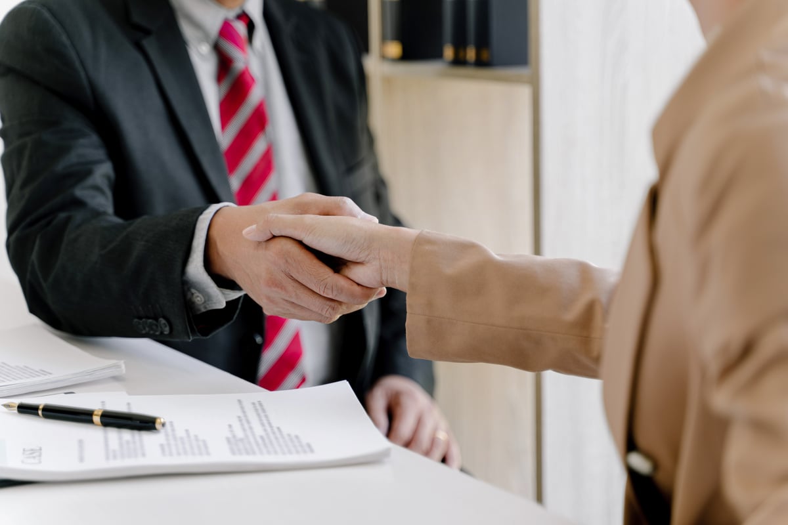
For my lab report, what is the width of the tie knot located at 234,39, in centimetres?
~3.6 cm
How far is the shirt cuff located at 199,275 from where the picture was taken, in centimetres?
~129.0 cm
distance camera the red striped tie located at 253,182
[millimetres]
~1563 mm
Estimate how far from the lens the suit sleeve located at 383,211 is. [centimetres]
~174.4 cm
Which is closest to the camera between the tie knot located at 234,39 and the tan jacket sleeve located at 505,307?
The tan jacket sleeve
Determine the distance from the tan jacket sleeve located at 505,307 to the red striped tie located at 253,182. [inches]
~21.1 in
